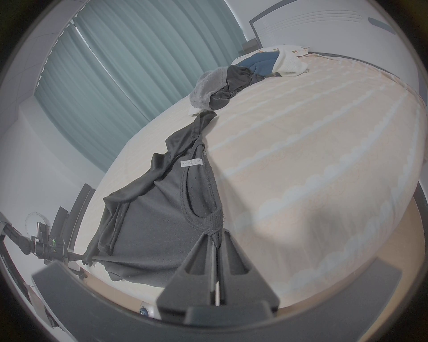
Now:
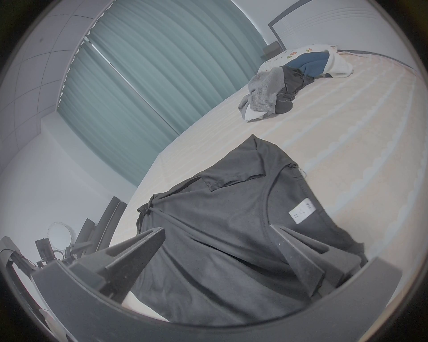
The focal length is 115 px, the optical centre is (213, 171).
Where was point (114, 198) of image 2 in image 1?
[85, 185]
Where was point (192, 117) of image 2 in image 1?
[164, 106]
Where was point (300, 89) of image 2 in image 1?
[245, 87]
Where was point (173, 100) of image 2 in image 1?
[146, 88]
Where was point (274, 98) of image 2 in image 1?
[207, 96]
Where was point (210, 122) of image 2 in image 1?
[172, 113]
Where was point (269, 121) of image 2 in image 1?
hidden
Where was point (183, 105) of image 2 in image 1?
[156, 94]
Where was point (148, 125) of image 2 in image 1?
[121, 111]
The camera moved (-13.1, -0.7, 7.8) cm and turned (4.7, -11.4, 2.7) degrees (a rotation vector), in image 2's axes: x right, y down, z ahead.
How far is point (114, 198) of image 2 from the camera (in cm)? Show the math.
Match in image 1: (85, 185)
Lens distortion: too large to triangulate
Depth ≈ 174.0 cm
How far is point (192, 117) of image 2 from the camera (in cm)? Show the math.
Match in image 1: (164, 106)
Lens distortion: too large to triangulate
Depth ≈ 145.7 cm
